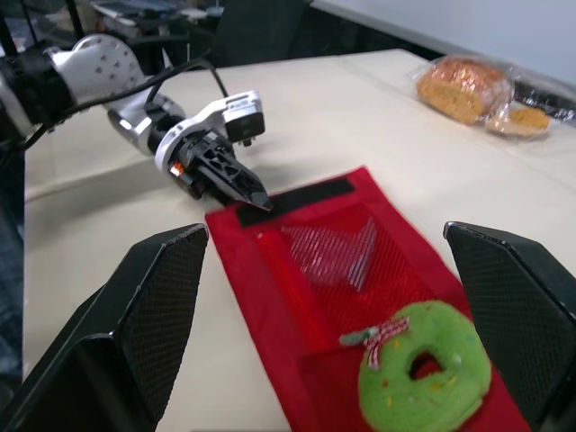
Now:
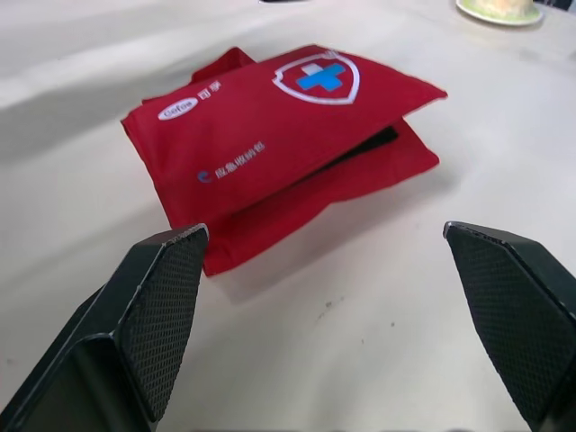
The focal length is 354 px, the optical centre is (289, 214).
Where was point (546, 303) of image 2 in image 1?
on the gripper
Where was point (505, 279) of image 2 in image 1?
on the gripper
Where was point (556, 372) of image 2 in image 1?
on the gripper
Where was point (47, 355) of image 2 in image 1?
on the gripper
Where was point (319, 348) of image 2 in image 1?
out of view
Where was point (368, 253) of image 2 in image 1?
out of view
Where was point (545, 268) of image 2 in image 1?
on the gripper
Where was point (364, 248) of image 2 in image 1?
out of view
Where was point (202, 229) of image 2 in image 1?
on the gripper
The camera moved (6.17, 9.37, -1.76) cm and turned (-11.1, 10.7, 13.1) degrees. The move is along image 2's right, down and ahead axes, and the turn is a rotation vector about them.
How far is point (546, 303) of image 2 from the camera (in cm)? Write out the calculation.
Same point in image 1: it moves with the camera, so can't triangulate
Depth by eye ≈ 6.2 cm
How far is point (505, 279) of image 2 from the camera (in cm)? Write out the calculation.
Same point in image 1: it moves with the camera, so can't triangulate
Depth by eye ≈ 7.4 cm
